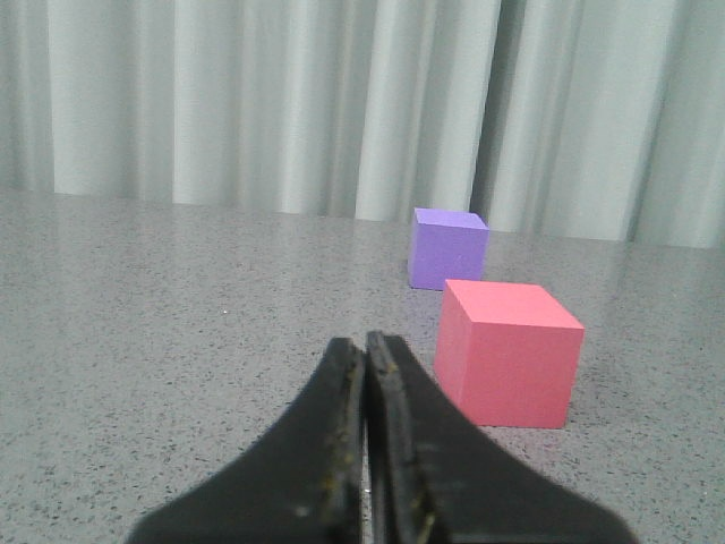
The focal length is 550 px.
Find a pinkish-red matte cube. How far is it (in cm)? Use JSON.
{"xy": [510, 342], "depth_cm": 28.5}
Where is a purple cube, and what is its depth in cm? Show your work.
Pixel: (449, 240)
Opposite edges: (410, 246), (484, 254)
Span in pixels = √((484 − 410)² + (254 − 246)²) = 74 px
Actual span ≈ 6.4 cm
Depth = focal length × actual span / span in pixels = 550 × 6.4 / 74 = 47.6 cm
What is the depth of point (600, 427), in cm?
30.9
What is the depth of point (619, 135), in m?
0.70
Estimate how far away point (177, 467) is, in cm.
24.7
